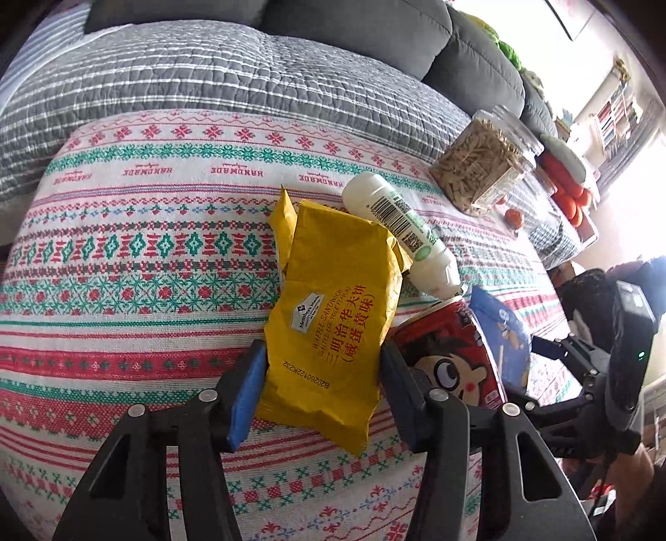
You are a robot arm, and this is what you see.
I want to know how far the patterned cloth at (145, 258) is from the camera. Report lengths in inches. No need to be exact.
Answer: 5in
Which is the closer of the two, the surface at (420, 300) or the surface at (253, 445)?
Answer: The surface at (253, 445)
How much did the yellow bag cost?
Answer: I can't tell the yellow bag's price from the photo.
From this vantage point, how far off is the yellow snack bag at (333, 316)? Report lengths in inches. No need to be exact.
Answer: 4in
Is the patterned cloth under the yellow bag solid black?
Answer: No, it is white with red and green patterns.
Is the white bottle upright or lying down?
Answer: The white bottle is lying down.
